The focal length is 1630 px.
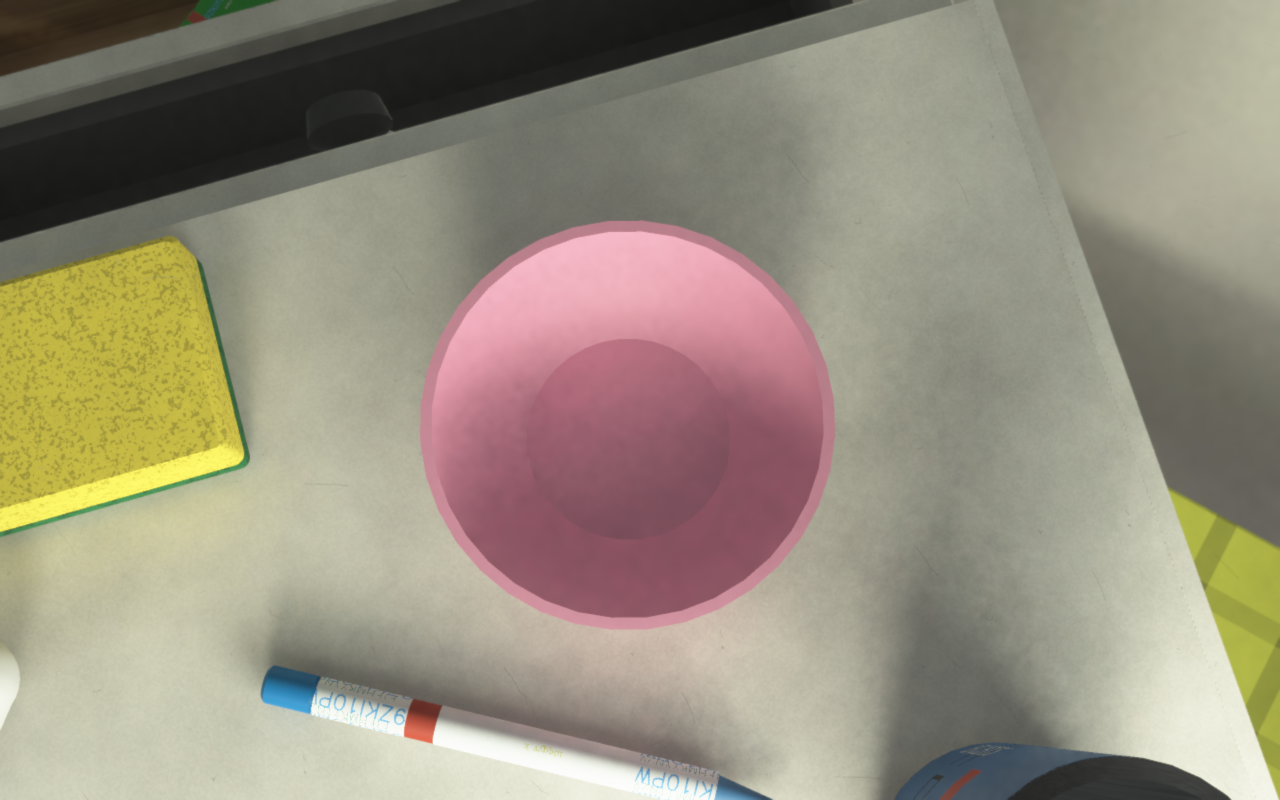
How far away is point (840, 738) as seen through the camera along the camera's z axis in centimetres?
43.6

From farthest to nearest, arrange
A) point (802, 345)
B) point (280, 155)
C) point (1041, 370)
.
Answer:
point (280, 155), point (1041, 370), point (802, 345)

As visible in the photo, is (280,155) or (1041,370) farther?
(280,155)

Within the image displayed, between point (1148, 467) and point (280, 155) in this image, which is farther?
point (280, 155)

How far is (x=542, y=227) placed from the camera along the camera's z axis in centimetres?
46.3

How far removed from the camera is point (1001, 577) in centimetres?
44.4

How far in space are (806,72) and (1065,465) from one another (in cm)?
13.4

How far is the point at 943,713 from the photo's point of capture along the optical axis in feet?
1.435

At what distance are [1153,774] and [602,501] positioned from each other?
17.4 centimetres

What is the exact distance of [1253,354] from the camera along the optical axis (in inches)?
44.05

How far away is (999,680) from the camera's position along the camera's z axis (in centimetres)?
43.9

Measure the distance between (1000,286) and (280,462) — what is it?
207 mm

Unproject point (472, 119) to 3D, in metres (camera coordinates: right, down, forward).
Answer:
(-0.049, -0.082, 0.476)

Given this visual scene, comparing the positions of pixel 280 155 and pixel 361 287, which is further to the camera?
pixel 280 155

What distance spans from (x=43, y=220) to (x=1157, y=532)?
441 millimetres

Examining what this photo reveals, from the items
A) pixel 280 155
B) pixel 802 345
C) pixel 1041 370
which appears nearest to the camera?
pixel 802 345

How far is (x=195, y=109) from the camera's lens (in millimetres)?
599

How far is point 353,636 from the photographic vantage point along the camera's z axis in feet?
1.449

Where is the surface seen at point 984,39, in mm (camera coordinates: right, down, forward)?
(100, -104, 473)

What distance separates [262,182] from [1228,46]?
51.6 centimetres

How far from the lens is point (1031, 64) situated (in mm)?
909

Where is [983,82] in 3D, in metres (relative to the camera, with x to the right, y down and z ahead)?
(0.099, -0.092, 0.470)

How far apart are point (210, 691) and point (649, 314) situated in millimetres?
157
